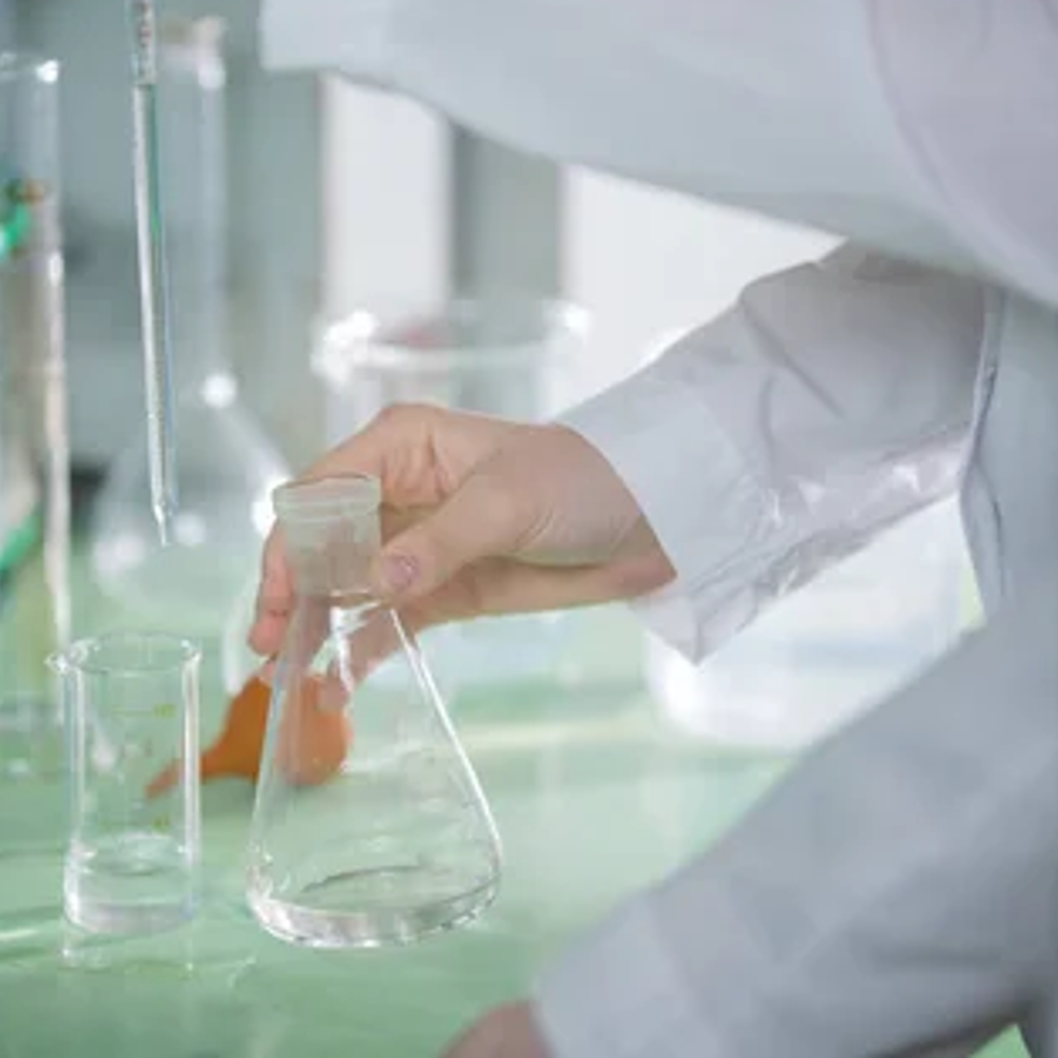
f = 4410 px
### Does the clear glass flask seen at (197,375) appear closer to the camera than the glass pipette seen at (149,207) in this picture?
nope

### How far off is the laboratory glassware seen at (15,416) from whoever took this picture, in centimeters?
The depth is 187.1 centimeters.

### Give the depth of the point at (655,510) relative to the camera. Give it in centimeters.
Around 141.3 centimeters.

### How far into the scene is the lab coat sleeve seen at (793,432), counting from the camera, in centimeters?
It's roughly 141.3 centimeters from the lens.

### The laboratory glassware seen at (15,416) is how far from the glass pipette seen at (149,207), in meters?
They're about 0.457 meters apart.

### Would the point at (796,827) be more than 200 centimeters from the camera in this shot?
nope

